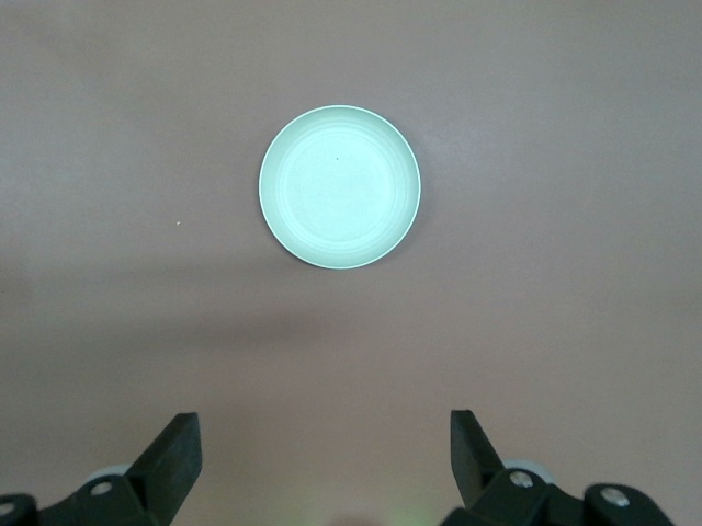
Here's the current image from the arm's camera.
**the mint green plate how wide
Report lengths in millimeters. Tell me briefly.**
Approximately 224 millimetres.

